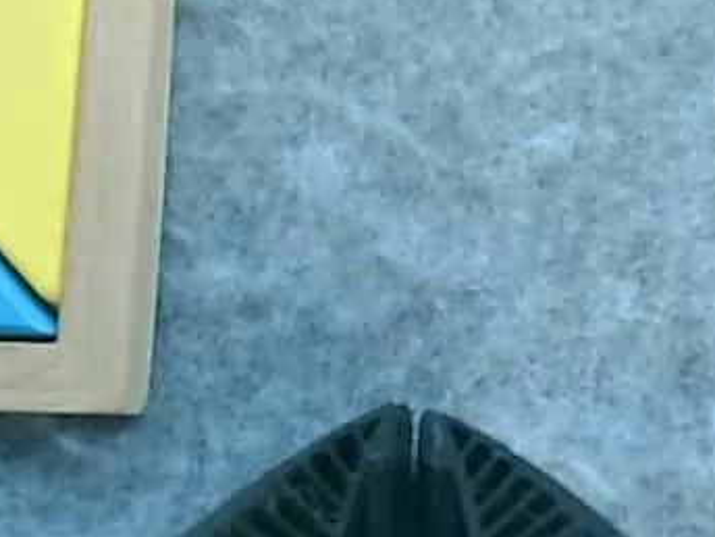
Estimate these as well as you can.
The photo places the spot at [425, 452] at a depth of one hundred twenty millimetres.
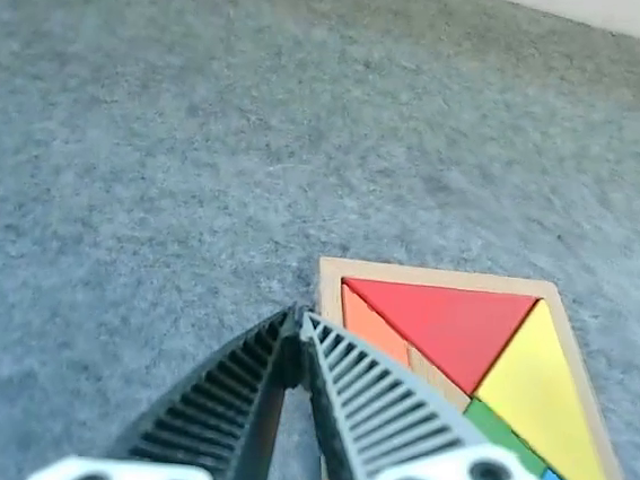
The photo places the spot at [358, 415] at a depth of ninety millimetres.
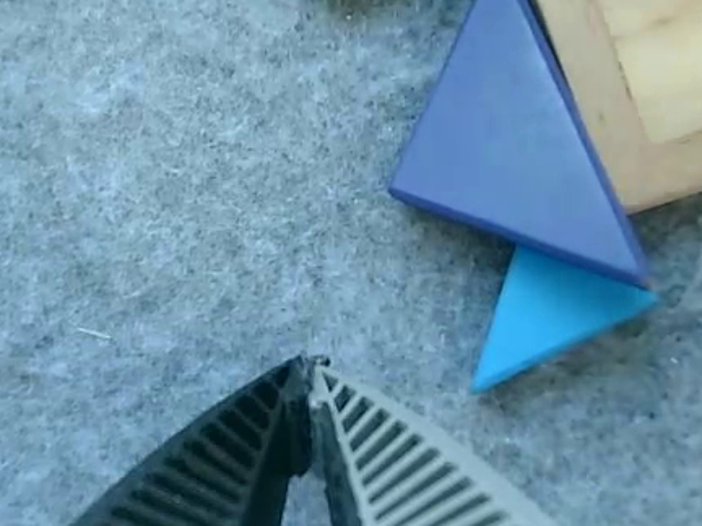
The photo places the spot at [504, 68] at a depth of one hundred twenty-four millimetres.
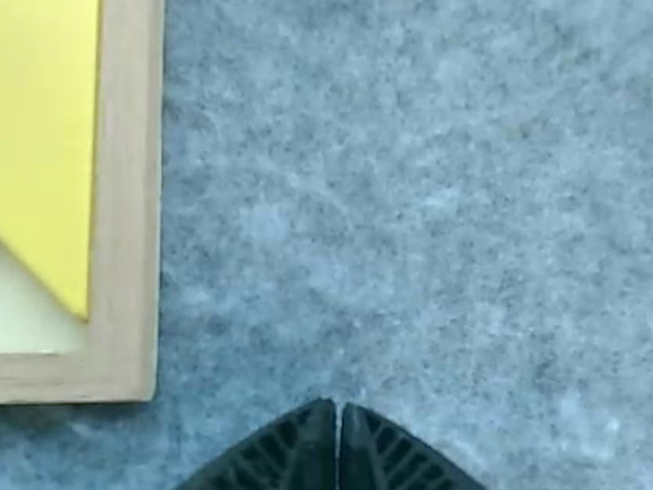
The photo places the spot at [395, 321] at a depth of one hundred thirty-eight millimetres.
